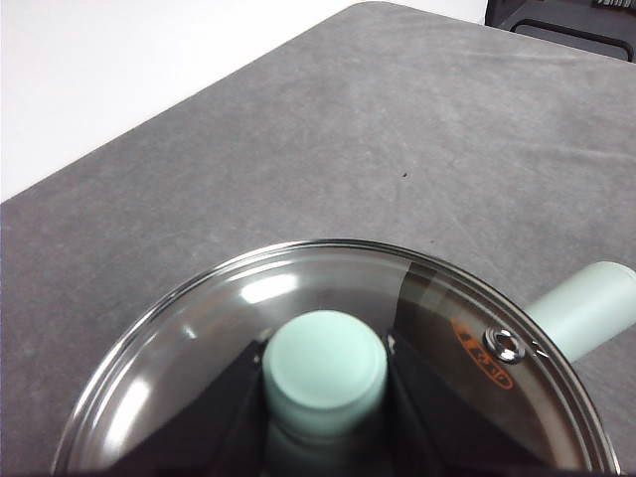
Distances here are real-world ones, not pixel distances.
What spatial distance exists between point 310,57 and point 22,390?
1.628ft

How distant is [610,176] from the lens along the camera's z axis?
433 mm

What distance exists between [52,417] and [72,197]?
21.5 centimetres

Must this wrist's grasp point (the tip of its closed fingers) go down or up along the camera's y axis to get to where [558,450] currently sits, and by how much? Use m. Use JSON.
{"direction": "down", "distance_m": 0.035}

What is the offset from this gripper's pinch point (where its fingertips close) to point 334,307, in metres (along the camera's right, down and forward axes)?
(0.002, -0.005, 0.041)

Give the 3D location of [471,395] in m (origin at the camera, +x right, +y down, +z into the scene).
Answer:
(0.050, 0.054, 0.155)

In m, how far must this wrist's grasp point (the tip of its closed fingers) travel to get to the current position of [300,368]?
0.019

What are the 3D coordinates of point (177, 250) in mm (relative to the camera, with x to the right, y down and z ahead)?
(-123, 10, 377)

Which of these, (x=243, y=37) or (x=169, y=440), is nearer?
(x=169, y=440)

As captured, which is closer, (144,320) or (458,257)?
(144,320)

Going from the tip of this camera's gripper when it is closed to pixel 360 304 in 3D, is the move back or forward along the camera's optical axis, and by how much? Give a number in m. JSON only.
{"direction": "forward", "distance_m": 0.055}

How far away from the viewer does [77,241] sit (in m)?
0.385

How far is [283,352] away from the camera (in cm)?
10.8

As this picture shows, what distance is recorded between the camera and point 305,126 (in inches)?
19.57

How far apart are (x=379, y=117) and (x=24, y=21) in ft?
1.117

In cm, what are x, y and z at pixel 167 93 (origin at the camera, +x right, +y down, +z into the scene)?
(-18.0, -16.5, 51.5)

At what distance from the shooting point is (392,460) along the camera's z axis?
4.14 inches

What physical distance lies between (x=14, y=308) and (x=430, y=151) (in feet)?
1.282

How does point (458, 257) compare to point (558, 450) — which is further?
point (458, 257)

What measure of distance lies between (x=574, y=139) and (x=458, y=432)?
48.5 centimetres

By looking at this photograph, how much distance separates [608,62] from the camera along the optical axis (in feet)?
1.921

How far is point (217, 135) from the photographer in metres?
0.488

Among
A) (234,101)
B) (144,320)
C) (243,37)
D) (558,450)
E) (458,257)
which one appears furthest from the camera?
(243,37)

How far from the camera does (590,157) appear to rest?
45.3 centimetres

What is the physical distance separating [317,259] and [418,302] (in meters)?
0.044

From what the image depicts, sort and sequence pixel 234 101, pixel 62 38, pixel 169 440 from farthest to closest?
pixel 234 101, pixel 62 38, pixel 169 440

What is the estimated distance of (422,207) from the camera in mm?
410
